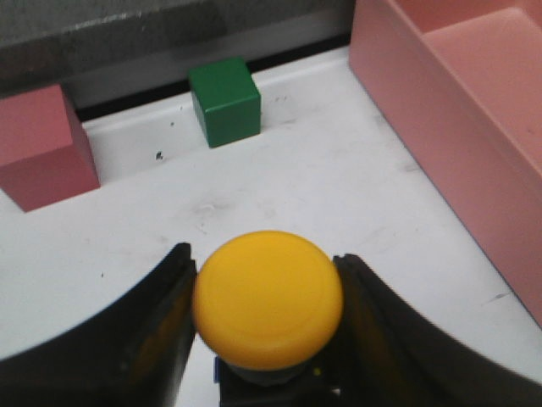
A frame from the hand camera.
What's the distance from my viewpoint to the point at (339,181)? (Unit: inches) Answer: About 14.0in.
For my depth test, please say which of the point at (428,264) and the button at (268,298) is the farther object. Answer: The point at (428,264).
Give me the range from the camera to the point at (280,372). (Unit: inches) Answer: About 4.3in.
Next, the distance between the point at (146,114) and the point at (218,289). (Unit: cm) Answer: About 31.6cm.
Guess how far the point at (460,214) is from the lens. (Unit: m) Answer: About 0.329m.
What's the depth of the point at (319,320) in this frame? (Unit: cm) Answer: About 9.8cm.
